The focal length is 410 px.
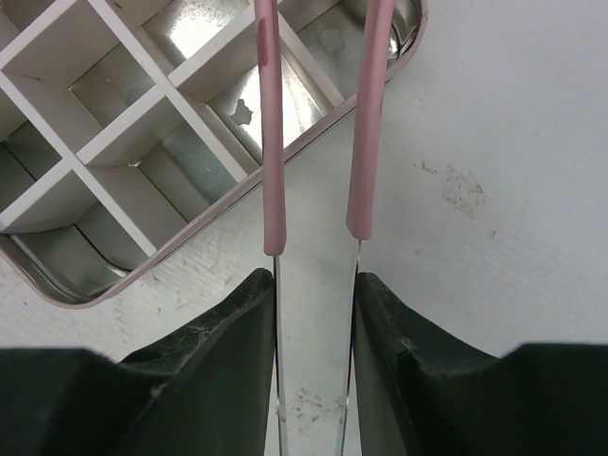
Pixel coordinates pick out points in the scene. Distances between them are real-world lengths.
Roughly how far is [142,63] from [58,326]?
0.154 metres

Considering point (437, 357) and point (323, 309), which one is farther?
point (323, 309)

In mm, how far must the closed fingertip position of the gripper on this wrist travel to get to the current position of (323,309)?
73

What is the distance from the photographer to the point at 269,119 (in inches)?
4.58

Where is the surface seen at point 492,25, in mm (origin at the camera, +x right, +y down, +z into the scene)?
(89, -96, 190)

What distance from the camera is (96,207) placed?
8.27 inches

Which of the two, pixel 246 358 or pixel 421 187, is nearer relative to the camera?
pixel 246 358

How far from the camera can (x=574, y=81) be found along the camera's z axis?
0.192 m

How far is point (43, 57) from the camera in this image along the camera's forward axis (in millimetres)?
162

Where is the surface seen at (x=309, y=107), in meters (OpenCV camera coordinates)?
(0.003, -0.057, 0.197)

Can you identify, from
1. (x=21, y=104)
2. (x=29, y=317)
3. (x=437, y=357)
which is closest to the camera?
(x=437, y=357)

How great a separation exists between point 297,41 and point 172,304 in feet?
0.480

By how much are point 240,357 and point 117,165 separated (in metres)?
0.135

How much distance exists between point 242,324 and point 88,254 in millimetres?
149

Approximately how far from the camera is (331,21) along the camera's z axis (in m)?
0.192

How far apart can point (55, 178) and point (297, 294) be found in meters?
0.120

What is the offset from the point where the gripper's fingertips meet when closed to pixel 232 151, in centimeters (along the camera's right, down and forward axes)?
(-3.2, -4.8, 1.4)

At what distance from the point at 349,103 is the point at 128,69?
0.379 feet

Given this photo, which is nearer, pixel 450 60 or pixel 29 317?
pixel 450 60

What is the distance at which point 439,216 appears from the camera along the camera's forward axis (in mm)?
206

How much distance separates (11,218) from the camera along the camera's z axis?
0.163 meters

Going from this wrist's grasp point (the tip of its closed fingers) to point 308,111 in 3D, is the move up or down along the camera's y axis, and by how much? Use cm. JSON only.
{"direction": "up", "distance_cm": 7.4}

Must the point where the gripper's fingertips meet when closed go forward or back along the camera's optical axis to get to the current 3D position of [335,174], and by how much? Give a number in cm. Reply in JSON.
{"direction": "forward", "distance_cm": 5.6}

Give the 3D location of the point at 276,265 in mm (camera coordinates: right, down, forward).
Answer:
(-13, 19, 206)

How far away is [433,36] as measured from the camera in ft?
0.630

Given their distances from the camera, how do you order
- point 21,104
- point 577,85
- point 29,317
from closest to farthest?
point 21,104, point 577,85, point 29,317

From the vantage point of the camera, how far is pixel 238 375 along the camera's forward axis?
75mm
